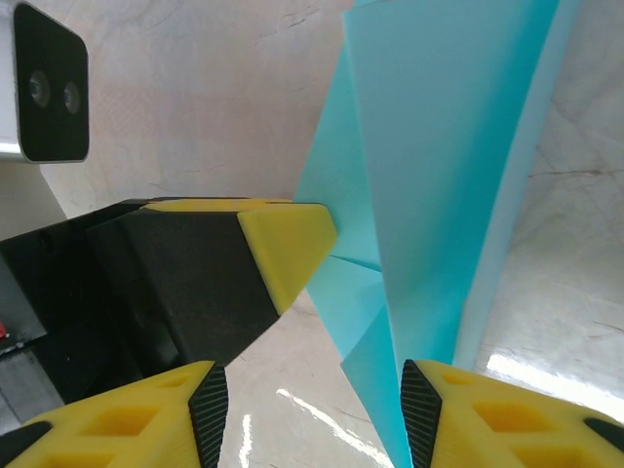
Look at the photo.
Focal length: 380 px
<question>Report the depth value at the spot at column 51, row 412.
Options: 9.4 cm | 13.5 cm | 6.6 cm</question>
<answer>6.6 cm</answer>
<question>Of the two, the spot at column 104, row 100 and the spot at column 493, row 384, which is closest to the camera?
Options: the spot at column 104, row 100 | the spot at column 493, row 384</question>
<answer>the spot at column 493, row 384</answer>
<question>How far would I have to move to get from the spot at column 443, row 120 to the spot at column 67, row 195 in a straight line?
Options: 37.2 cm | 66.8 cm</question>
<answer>37.2 cm</answer>
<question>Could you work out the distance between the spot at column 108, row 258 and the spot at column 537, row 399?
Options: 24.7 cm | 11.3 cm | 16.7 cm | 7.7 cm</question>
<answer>11.3 cm</answer>
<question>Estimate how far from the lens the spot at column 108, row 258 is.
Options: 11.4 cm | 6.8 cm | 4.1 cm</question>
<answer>11.4 cm</answer>
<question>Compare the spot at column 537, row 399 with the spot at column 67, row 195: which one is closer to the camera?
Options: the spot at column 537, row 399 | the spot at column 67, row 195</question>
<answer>the spot at column 537, row 399</answer>
